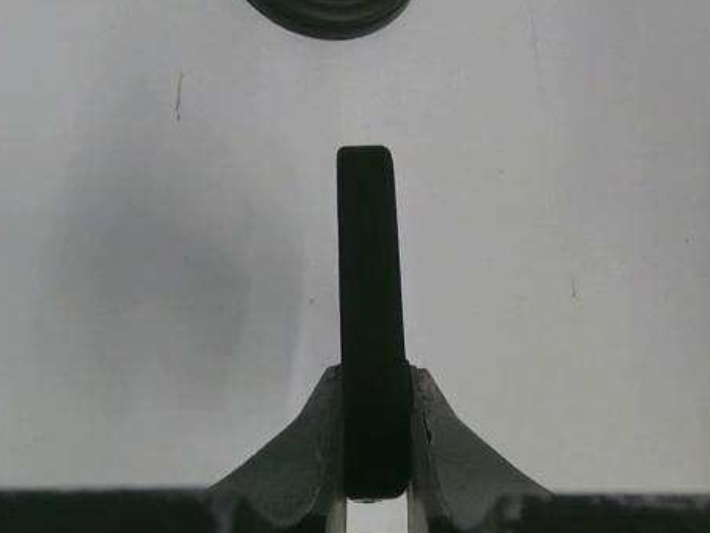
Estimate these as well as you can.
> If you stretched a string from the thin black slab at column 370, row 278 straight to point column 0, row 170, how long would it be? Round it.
25 cm
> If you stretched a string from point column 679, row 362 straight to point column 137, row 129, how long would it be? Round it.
34 cm
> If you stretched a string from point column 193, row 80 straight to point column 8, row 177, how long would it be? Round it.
10 cm
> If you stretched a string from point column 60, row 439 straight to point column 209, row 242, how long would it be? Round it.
12 cm
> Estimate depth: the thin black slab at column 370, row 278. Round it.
12 cm
